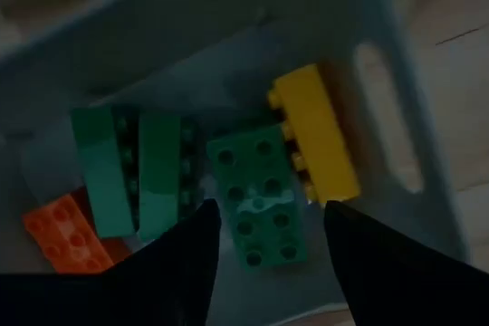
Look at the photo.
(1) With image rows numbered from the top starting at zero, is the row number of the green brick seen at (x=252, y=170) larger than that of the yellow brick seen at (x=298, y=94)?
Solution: Yes.
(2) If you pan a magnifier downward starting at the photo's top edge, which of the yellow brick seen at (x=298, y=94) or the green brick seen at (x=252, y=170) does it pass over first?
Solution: The yellow brick.
